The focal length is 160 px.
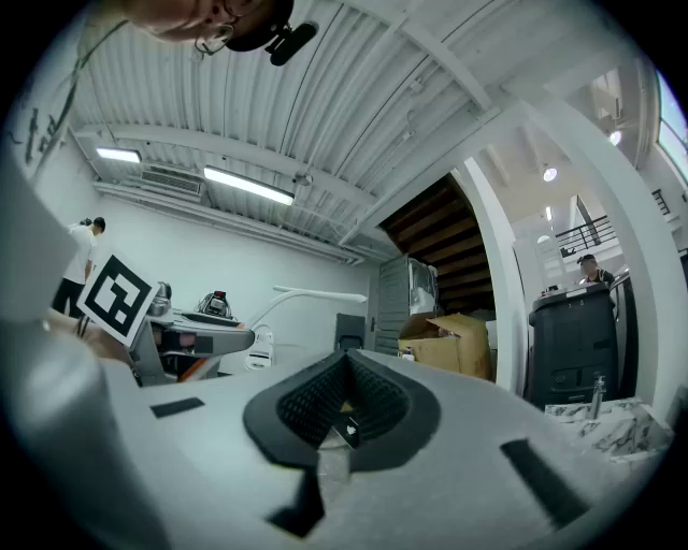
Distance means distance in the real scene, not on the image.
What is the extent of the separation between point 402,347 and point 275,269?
2.643 meters

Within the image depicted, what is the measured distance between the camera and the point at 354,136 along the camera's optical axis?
1.401 m

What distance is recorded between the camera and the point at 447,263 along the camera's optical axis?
2401 millimetres

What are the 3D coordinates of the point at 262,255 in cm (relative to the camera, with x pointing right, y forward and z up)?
(-163.0, 292.4, 30.0)

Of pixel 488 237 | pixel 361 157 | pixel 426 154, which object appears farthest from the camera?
pixel 361 157

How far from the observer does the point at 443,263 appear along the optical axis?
97.19 inches

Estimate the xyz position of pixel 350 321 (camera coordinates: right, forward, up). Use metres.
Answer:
(0.078, 3.203, -1.040)

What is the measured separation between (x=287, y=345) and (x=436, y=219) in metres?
2.382

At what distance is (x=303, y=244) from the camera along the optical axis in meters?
3.004

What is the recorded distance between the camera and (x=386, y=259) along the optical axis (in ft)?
11.367

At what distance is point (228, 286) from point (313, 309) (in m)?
1.621

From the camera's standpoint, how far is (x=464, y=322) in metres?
1.011

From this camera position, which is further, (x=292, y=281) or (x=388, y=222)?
(x=292, y=281)

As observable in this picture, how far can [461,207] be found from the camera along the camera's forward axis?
64.97 inches

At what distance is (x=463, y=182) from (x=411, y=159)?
2.130 ft

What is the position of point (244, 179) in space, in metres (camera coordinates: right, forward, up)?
(-1.221, 1.596, 1.081)

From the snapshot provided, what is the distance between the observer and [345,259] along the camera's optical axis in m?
3.653

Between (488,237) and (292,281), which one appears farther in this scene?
(292,281)

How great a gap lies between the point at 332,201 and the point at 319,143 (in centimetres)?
115.7

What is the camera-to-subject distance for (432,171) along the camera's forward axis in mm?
1400

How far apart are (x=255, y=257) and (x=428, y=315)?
116.53 inches

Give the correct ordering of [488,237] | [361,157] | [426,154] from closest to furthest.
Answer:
[488,237] → [426,154] → [361,157]

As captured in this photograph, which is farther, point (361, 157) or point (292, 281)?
point (292, 281)
